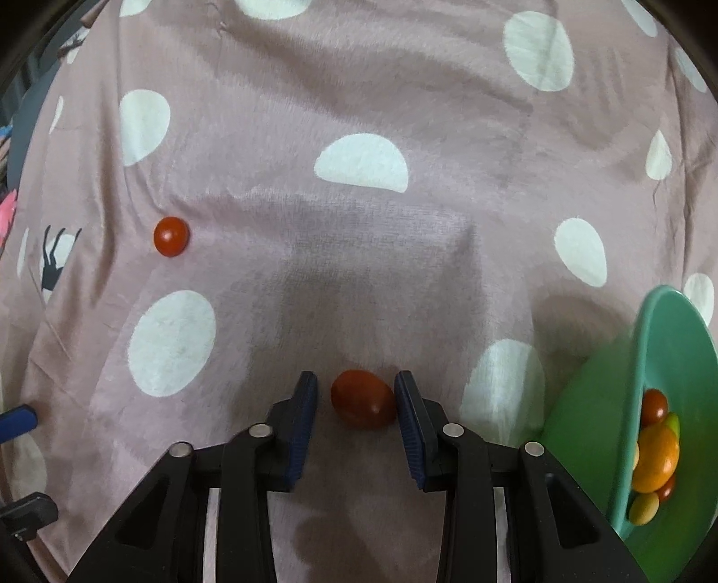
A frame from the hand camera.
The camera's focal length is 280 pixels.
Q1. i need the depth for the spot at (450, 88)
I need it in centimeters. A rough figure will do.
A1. 14 cm

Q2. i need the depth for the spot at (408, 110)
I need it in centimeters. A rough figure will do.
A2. 16 cm

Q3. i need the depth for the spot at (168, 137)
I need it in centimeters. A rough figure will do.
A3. 15 cm

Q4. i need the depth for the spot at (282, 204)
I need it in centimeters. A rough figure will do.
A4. 16 cm

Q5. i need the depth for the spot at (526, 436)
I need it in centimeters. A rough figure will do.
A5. 9 cm

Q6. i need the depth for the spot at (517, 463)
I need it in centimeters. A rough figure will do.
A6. 6 cm

